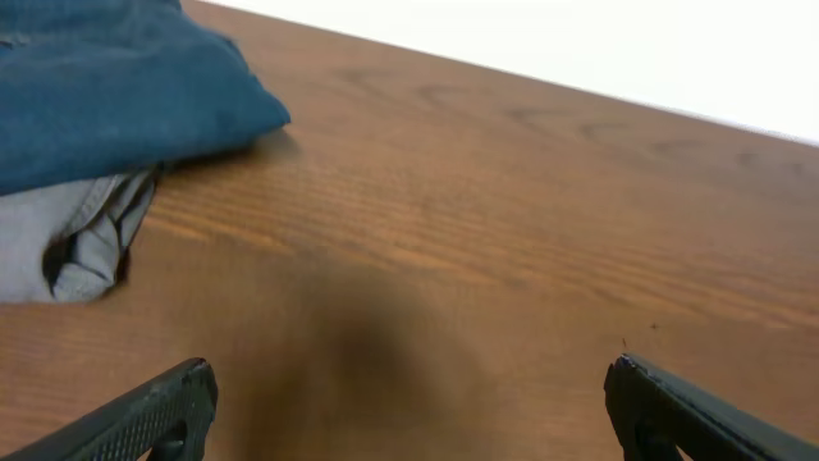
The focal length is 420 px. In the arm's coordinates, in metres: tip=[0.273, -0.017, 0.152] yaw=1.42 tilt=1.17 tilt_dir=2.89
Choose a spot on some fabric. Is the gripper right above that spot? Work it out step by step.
Fabric: at (69, 223)
Spot straight below the gripper: below the picture
Error right in the picture: about -0.167 m
Error up in the picture: about 0.116 m
Picture right, in the arm's axes = (cos(yaw), sin(yaw)) = (cos(1.42), sin(1.42)) = (0.150, 0.989)
Picture up, in the arm's axes = (-sin(yaw), cos(yaw)) = (-0.989, 0.150)
Move = error right * picture right + error up * picture up = -0.167 * (0.150, 0.989) + 0.116 * (-0.989, 0.150) = (-0.140, -0.148) m
Goal = tip + move = (0.273, -0.017) + (-0.140, -0.148) = (0.133, -0.165) m
Distance to move = sqrt((-0.140)^2 + (-0.148)^2) = 0.204 m
Lined up (within 0.02 m)? 0.204 >= 0.02, so no
